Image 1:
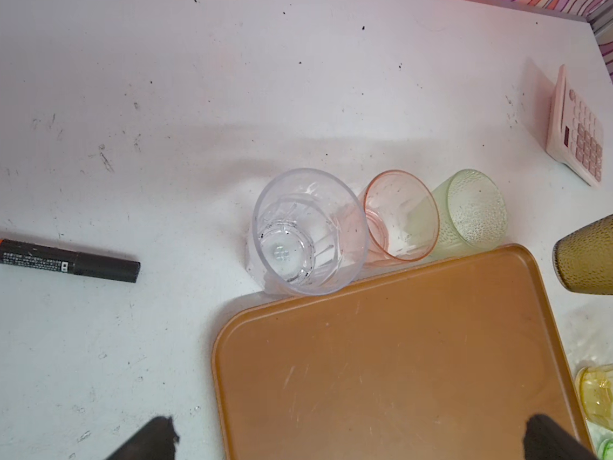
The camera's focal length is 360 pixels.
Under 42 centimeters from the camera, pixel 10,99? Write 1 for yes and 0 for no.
1
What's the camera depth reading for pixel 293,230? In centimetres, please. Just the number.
33.7
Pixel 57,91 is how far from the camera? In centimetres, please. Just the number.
30.6
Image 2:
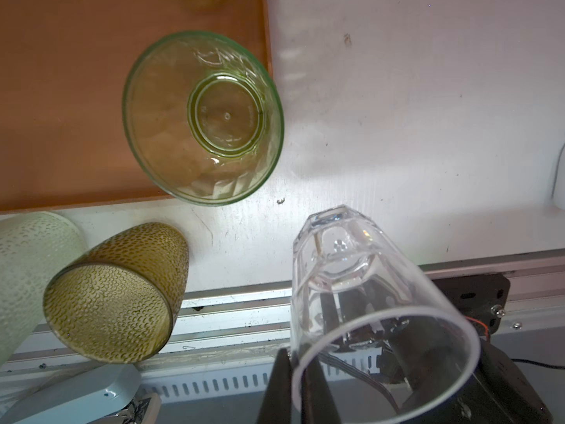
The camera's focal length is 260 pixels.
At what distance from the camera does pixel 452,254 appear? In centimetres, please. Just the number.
26.0
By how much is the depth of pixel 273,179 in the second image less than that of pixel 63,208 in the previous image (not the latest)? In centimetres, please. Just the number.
7.1
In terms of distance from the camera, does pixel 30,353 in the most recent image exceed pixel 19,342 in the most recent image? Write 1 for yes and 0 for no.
1
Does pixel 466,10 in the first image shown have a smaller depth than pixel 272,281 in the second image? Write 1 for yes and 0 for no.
0
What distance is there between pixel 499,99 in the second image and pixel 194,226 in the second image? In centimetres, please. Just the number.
26.6
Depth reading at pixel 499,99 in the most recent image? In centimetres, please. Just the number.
20.2
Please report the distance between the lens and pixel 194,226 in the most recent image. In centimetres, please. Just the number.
22.8
